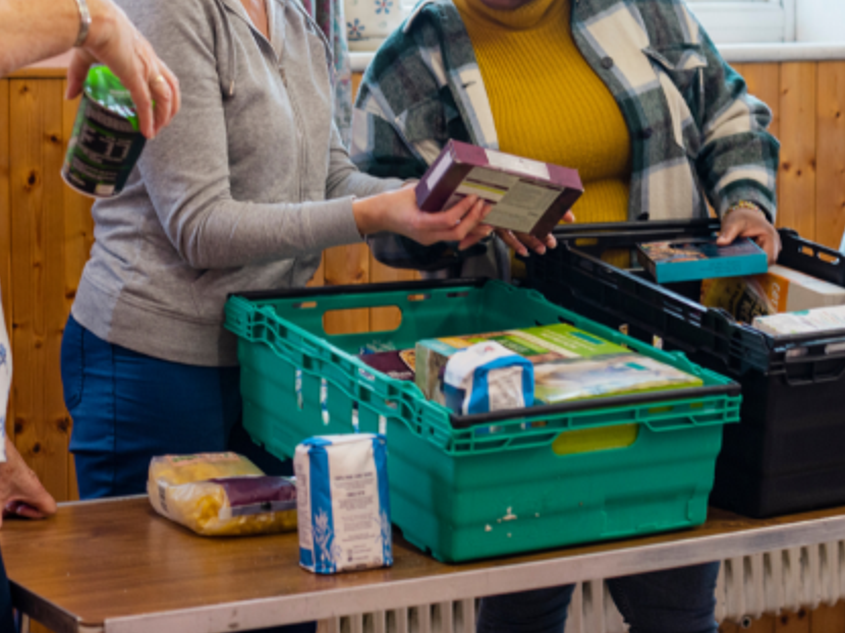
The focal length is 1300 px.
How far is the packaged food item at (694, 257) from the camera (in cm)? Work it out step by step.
Edge pixels: (639, 262), (767, 255)
Actual size ≈ 16.6 cm
Size in the image = √((767 - 639)² + (262 - 255)²) = 128 px
Distance from the camera = focal length · actual size / size in the image = 1300 · 16.6 / 128 = 168.6 cm
